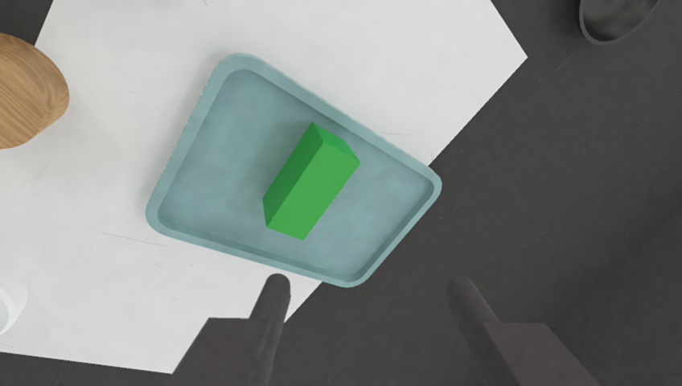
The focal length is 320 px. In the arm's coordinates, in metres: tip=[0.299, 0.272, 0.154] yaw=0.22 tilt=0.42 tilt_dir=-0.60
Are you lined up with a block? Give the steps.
Block: pixel (308, 182)
Where the gripper would land: (319, 179)
Error right in the image ≈ -0.008 m
Error up in the image ≈ 0.000 m
Image right, in the arm's axes = (cos(yaw), sin(yaw)) = (cos(0.22), sin(0.22)) = (0.976, 0.218)
Image up, in the arm's axes = (-sin(yaw), cos(yaw)) = (-0.218, 0.976)
Move = error right × image right + error up × image up = -0.008 × (0.976, 0.218) + 0.000 × (-0.218, 0.976) = (-0.008, -0.002) m
New position = tip + move = (0.299, 0.272) + (-0.008, -0.002) = (0.291, 0.270) m
Distance to move = √((-0.008)² + (-0.002)²) = 0.008 m
Lined up (within 0.02 m)? 0.008 < 0.02, so yes
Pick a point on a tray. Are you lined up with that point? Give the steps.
Tray: pixel (249, 158)
Where the gripper would land: (319, 179)
Error right in the image ≈ -0.047 m
Error up in the image ≈ 0.004 m
Image right, in the arm's axes = (cos(yaw), sin(yaw)) = (cos(0.22), sin(0.22)) = (0.976, 0.218)
Image up, in the arm's axes = (-sin(yaw), cos(yaw)) = (-0.218, 0.976)
Move = error right × image right + error up × image up = -0.047 × (0.976, 0.218) + 0.004 × (-0.218, 0.976) = (-0.047, -0.006) m
New position = tip + move = (0.299, 0.272) + (-0.047, -0.006) = (0.252, 0.266) m
Distance to move = √((-0.047)² + (-0.006)²) = 0.047 m
Lined up (within 0.02 m)? 0.047 ≥ 0.02, so no
